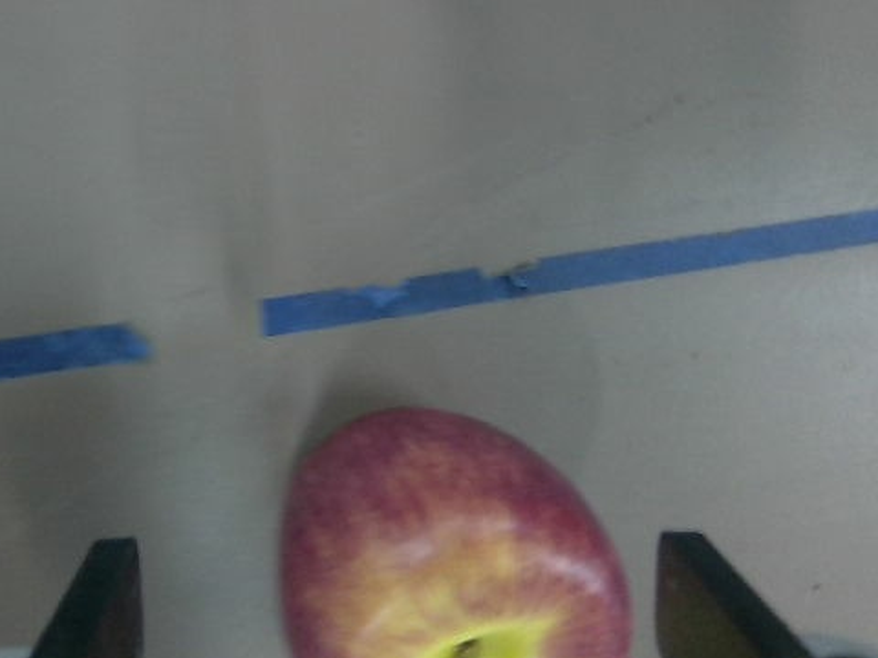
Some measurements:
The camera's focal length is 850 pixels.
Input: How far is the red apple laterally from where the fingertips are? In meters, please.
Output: Right: 0.011m
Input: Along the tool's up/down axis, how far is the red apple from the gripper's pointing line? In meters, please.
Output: Down: 0.005m
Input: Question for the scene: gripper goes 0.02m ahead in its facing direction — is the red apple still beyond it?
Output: Nope
